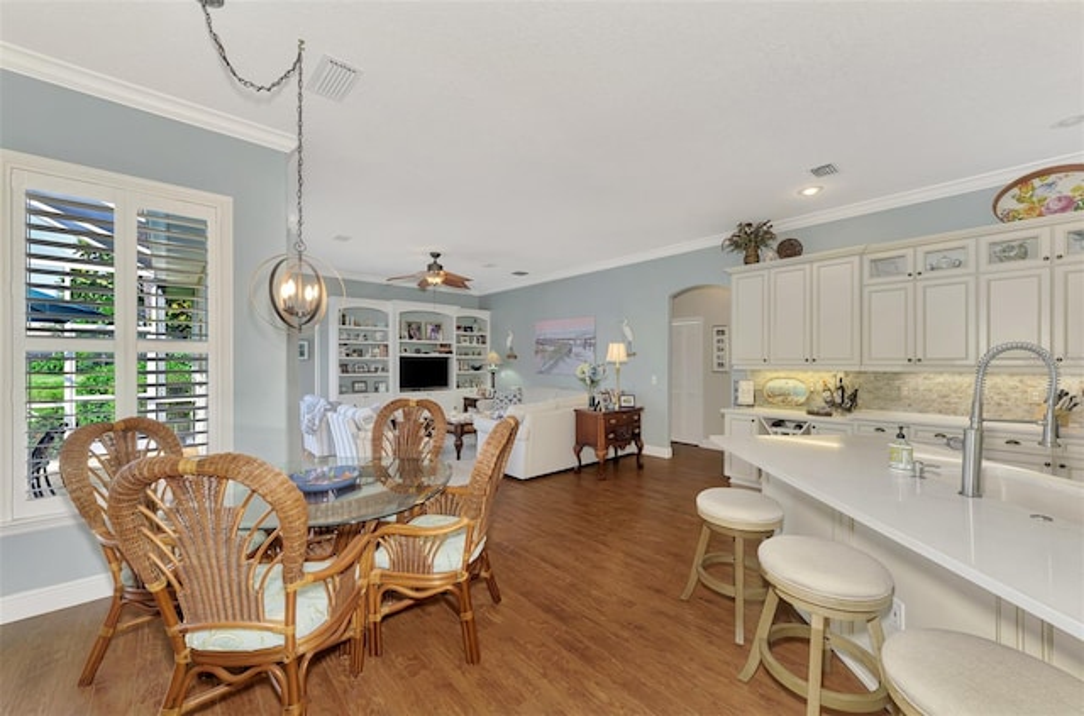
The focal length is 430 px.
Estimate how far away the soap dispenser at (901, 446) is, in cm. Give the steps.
Endpoints: (901, 426), (901, 471)
Physical size ≈ 20.1 cm
Apparent size = 471 − 426 = 45 px
Distance from the camera = focal length × physical size ÷ apparent size = 430 × 20.1 ÷ 45 = 192.1 cm
